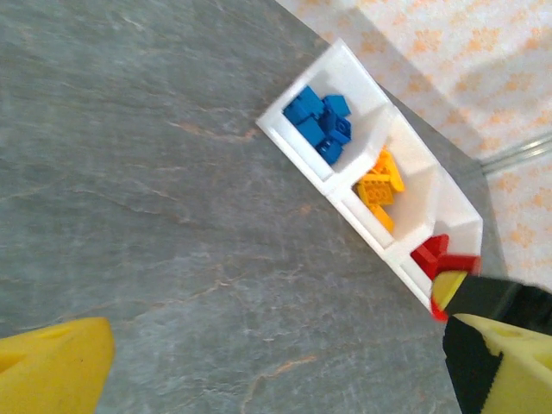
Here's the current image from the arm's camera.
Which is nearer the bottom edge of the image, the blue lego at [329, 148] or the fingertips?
The fingertips are nearer the bottom of the image than the blue lego at [329, 148].

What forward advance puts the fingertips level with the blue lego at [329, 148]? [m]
Around 0.355 metres forward.

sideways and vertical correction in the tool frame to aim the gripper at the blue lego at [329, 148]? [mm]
Move 66 millimetres to the right and 49 millimetres down.

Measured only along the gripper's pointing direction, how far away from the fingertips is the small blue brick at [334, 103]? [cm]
The small blue brick at [334, 103]: 42.5 centimetres.

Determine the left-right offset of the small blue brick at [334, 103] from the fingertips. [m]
Probably 0.080 metres to the right.

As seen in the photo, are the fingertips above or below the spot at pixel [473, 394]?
In the photo, the fingertips are above the spot at pixel [473, 394].

